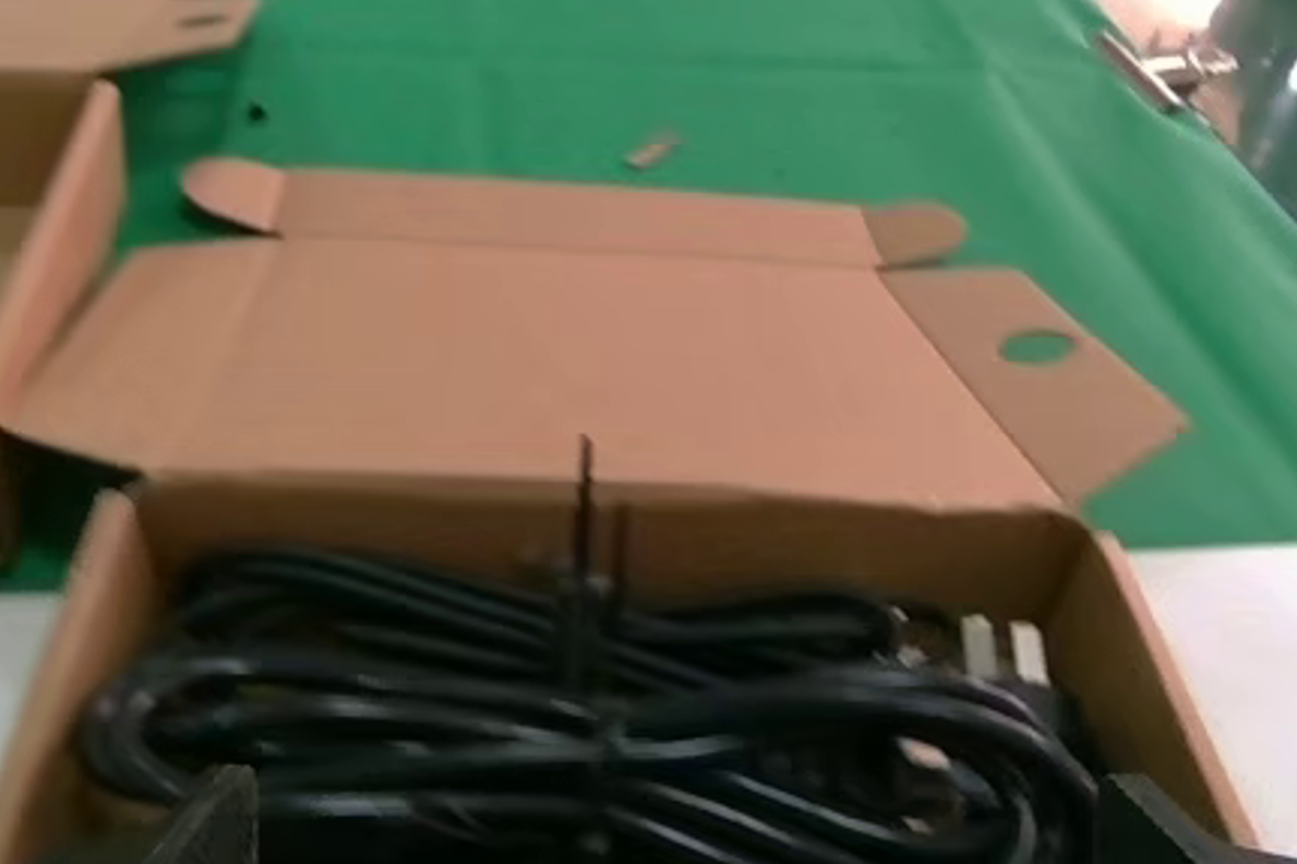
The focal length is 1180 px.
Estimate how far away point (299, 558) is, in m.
0.286
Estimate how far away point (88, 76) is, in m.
0.418
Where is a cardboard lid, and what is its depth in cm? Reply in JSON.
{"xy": [428, 326], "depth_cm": 37.9}
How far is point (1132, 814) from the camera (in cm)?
12.9
